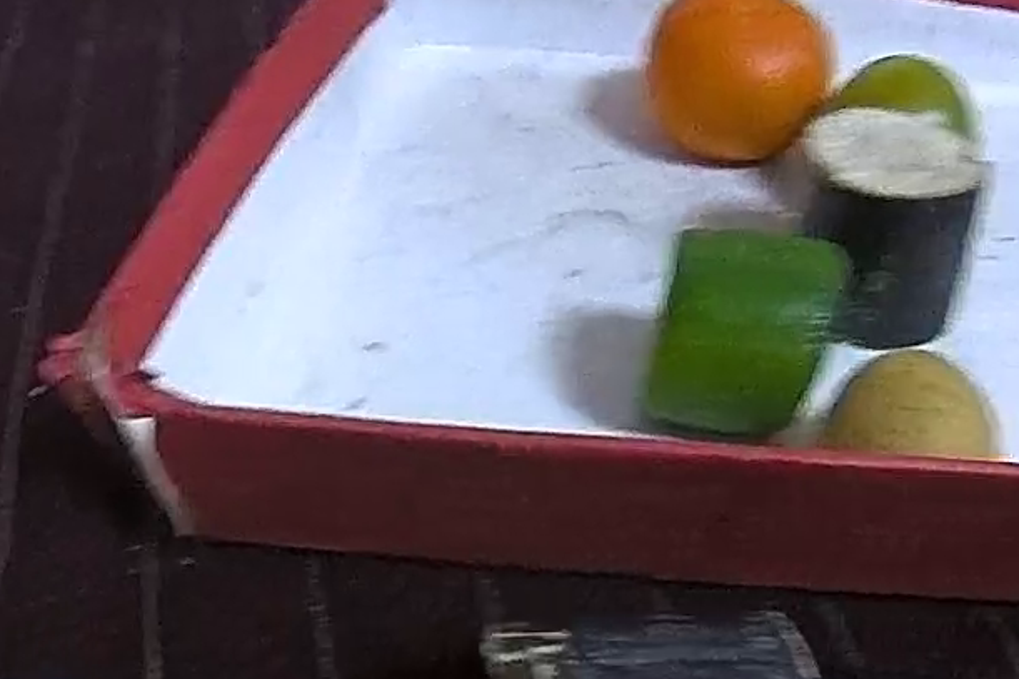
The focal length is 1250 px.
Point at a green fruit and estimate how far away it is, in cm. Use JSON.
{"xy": [747, 314], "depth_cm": 18.5}
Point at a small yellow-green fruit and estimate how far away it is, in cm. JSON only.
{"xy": [904, 404], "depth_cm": 17.0}
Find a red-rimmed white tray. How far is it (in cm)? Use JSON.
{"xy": [377, 322], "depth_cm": 23.0}
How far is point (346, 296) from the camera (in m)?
0.24
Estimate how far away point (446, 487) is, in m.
0.17
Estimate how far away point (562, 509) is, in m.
0.17
